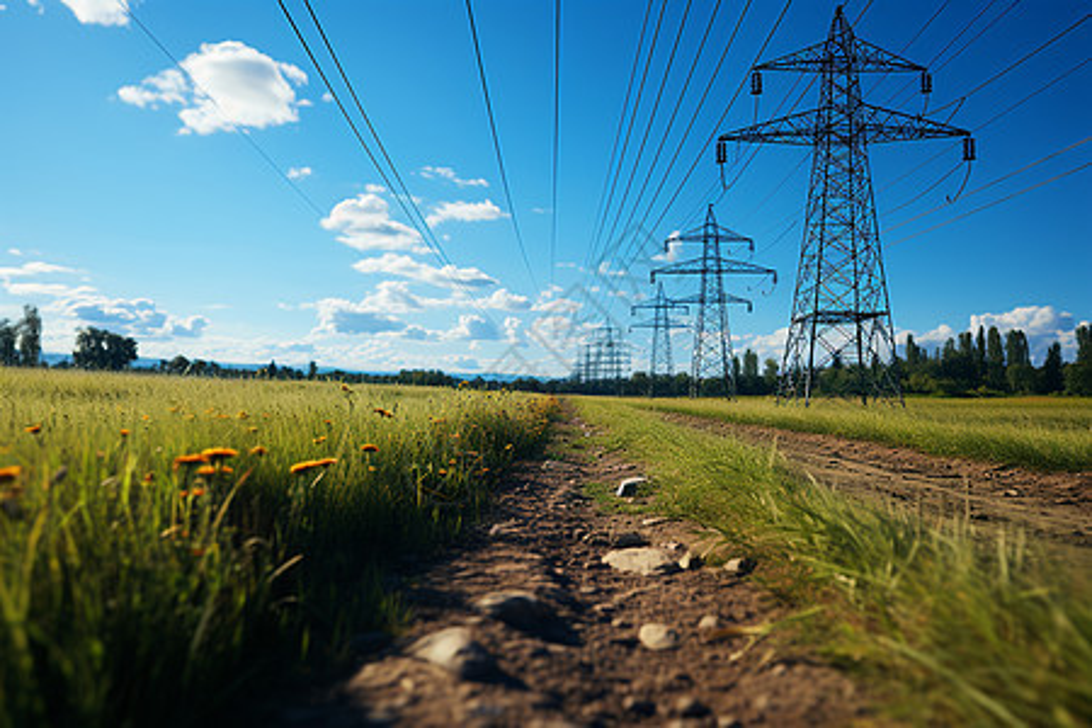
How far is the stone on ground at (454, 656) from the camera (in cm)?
168.3
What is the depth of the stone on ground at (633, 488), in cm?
506.2
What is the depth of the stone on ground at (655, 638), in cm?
207.8
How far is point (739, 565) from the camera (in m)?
2.746
